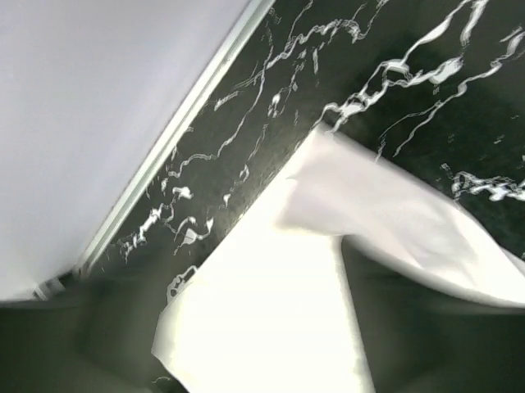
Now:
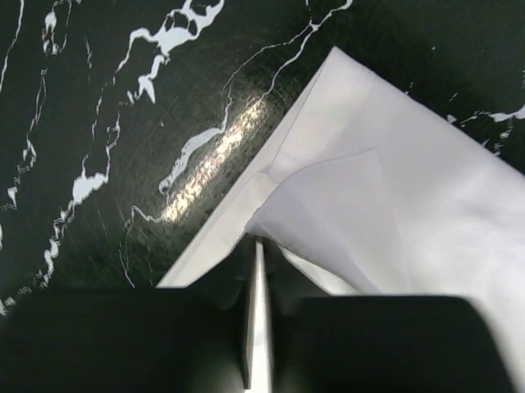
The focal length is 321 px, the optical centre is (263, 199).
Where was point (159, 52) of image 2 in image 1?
[341, 117]
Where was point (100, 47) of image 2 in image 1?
[304, 113]
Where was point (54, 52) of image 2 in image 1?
[274, 115]
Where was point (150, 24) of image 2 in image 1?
[337, 102]
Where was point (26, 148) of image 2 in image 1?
[243, 170]
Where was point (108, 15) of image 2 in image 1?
[312, 96]
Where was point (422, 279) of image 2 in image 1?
[509, 258]
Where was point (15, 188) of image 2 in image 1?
[229, 195]
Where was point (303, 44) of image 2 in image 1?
[431, 114]
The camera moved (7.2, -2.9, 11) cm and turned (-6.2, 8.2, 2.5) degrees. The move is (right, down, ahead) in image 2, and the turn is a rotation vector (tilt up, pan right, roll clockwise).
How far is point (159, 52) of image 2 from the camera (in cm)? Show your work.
Same point in image 1: (341, 117)
Lens distortion: small
With the camera's turn undone = (341, 117) rotated by (6.2, -8.2, -2.5) degrees = (291, 79)
Parallax in x = 291 - 159 = 132 px
Pixels from centre = 291 - 263 = 28 px
Depth = (focal length × move right - pixels from centre × move ahead) / parallax = (321 × 7.2 - 28 × 11) / 132 = (2311.2 - 308) / 132 = 2003.2 / 132 = 15.2 cm
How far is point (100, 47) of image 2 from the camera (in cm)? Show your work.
Same point in image 1: (304, 113)
Lens distortion: small
With the camera's turn undone = (304, 113) rotated by (6.2, -8.2, -2.5) degrees = (254, 74)
Parallax in x = 254 - 100 = 154 px
Pixels from centre = 254 - 263 = -9 px
Depth = (focal length × move right - pixels from centre × move ahead) / parallax = (321 × 7.2 - (-9) × 11) / 154 = (2311.2 - (-99)) / 154 = 2410.2 / 154 = 15.7 cm
